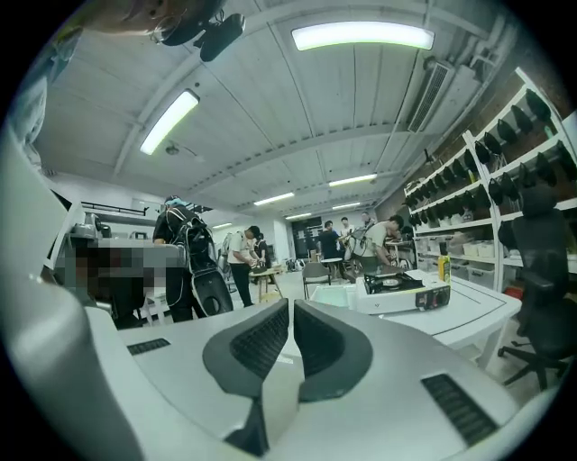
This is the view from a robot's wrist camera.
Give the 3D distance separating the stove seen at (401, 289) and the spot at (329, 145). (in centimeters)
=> It comes to 252.1 centimeters.
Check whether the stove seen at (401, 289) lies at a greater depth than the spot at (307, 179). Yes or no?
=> no
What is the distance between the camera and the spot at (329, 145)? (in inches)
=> 85.3 inches or so.
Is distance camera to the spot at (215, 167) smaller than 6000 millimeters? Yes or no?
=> yes
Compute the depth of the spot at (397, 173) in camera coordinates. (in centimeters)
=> I'd say 343.2 centimeters.
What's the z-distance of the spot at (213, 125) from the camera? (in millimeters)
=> Looks like 1568 millimeters.
